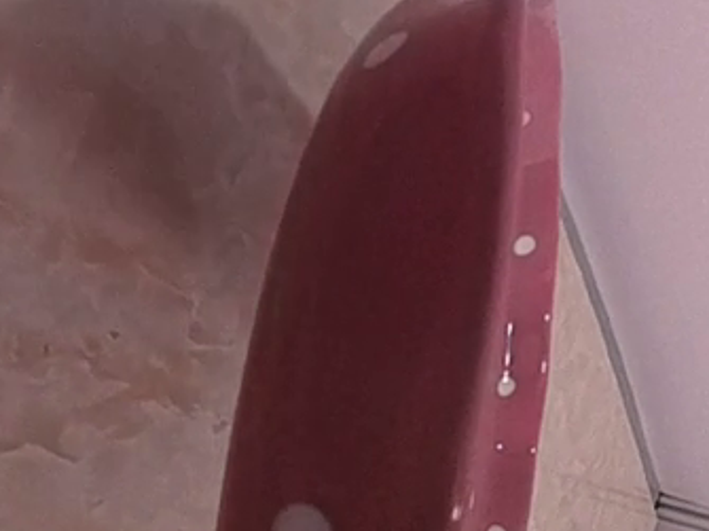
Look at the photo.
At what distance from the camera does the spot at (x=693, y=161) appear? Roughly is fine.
397 mm

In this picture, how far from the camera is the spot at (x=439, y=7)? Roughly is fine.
80 mm

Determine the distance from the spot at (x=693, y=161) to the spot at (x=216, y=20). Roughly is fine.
298 mm

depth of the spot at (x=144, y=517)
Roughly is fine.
227 mm

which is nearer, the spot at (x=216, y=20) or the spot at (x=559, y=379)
the spot at (x=216, y=20)

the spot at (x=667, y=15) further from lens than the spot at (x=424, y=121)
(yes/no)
yes

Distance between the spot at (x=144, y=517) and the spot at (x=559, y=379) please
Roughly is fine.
340 mm

